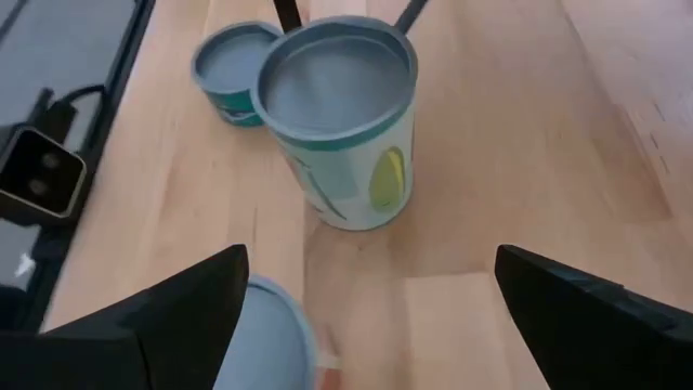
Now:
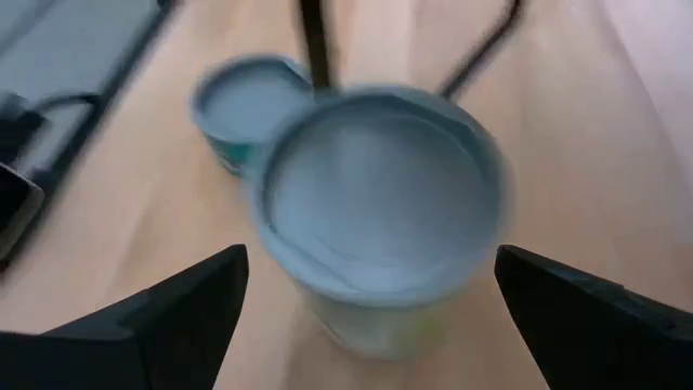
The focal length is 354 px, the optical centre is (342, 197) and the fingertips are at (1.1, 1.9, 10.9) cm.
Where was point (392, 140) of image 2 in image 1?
[347, 58]
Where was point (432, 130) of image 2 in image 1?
[372, 43]
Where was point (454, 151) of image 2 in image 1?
[390, 58]
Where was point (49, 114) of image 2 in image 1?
[73, 103]
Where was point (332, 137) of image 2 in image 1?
[304, 59]
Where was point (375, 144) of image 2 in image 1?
[336, 63]
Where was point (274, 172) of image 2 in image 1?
[266, 92]
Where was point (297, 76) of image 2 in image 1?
[271, 34]
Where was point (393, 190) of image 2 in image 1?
[351, 87]
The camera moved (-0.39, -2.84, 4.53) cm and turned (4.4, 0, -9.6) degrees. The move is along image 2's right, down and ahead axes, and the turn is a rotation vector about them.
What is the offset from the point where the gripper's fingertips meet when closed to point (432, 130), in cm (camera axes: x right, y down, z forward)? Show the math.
In image 1: (372, 43)
Lens distortion: small
Without the rotation = (372, 43) rotated by (-4.4, 0, 9.6) degrees = (393, 81)
Disparity in y = 81 - 130 = -49 px
Pixels from centre = 81 - 197 = -116 px
Depth = (focal length * move down - pixels from centre * move ahead) / disparity = (354 * (-2.84) - (-116) * 4.53) / (-49) = (-1005.36 - (-525.48)) / (-49) = -479.88 / (-49) = 9.8 cm
Right of the camera = (x - centre x) * depth / focal length = (432 - 342) * 9.8 / 354 = 2.5 cm
Down from the camera = (y - centre y) * depth / focal length = (130 - 197) * 9.8 / 354 = -1.9 cm
From the fingertips = (right, down, depth) - fingertips = (2.5, -1.9, 9.8) - (1.1, 1.9, 10.9) = (1.4, -3.8, -1.1) cm
If I closed now, would that point be between the fingertips? no
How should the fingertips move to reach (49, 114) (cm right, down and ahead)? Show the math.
In image 1: (73, 103)
Lens distortion: small
Without the rotation = (73, 103) rotated by (-4.4, 0, 9.6) degrees = (96, 89)
Disparity in x = 96 - 49 = 47 px
Pixels from centre = 96 - 342 = -246 px
Depth = (focal length * move right - pixels from centre * move ahead) / disparity = (354 * (-0.39) - (-246) * 4.53) / 47 = (-138.06 - (-1114.38)) / 47 = 976.32 / 47 = 20.8 cm
Right of the camera ≈ -17.4 cm
Down from the camera ≈ -4.9 cm
From the fingertips = (right, down, depth) - fingertips = (-17.4, -4.9, 20.8) - (1.1, 1.9, 10.9) = (-18.5, -6.8, 9.9) cm
If I closed now, would that point be between the fingertips? no
